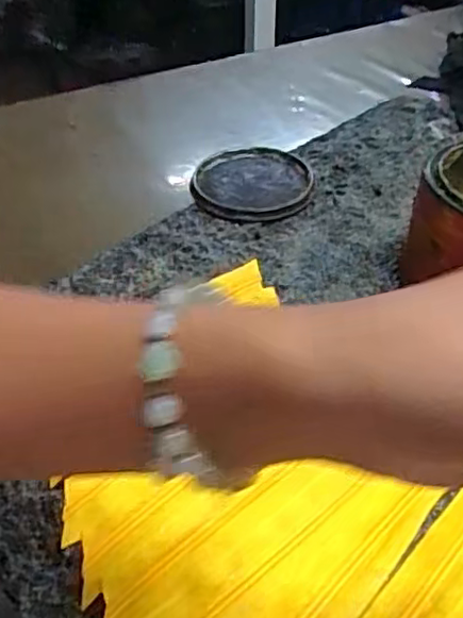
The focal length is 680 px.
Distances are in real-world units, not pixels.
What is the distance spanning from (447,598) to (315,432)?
16.7cm

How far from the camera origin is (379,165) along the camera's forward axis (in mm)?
558

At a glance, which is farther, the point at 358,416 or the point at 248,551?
the point at 248,551

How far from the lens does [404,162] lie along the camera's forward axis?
1.855ft

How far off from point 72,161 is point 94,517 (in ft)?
1.34

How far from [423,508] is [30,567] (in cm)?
18.3

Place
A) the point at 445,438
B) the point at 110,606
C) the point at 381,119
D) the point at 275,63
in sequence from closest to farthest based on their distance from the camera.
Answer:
1. the point at 445,438
2. the point at 110,606
3. the point at 381,119
4. the point at 275,63

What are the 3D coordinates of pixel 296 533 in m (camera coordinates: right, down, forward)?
(0.030, 0.102, 0.318)

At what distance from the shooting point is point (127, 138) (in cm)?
64.0

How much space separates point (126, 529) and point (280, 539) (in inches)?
2.80

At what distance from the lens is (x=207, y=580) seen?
304 millimetres

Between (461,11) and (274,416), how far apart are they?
30.22 inches

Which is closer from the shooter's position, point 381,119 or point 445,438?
point 445,438

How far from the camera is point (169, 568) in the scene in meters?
0.31

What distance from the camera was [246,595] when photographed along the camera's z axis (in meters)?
0.30

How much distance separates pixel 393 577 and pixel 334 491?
0.04m

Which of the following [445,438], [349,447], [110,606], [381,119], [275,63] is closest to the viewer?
[445,438]

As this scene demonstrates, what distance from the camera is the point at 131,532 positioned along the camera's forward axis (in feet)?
1.05

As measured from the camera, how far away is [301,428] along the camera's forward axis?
0.578ft

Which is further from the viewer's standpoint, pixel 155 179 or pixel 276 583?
pixel 155 179

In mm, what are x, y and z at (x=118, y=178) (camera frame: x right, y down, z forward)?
(-110, -128, 660)

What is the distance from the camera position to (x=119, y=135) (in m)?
0.64

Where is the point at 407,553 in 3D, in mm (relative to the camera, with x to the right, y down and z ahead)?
(79, 109, 312)
